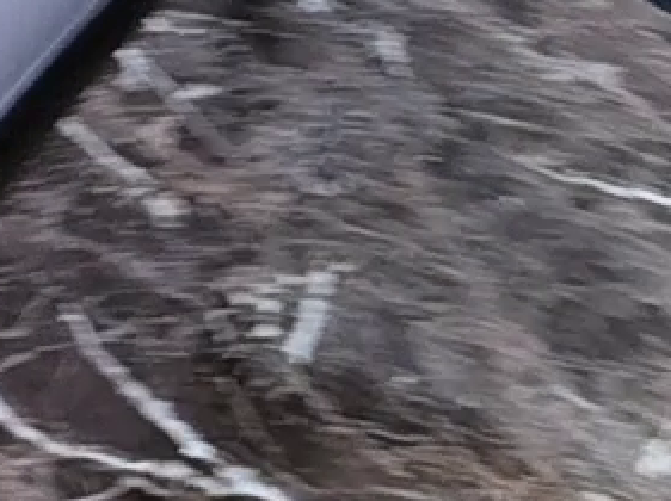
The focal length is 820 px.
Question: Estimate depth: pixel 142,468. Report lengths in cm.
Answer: 28.5 centimetres.

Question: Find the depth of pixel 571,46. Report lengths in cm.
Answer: 39.0 centimetres.

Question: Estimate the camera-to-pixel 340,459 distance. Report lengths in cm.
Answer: 29.6 centimetres.

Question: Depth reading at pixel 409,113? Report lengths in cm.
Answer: 36.1 centimetres.

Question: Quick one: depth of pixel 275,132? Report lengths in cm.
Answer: 34.8 centimetres.

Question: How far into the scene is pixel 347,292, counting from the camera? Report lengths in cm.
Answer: 32.3 centimetres.

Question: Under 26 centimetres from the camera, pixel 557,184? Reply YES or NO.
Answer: NO.

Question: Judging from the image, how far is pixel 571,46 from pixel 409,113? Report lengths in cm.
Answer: 9.9 centimetres.

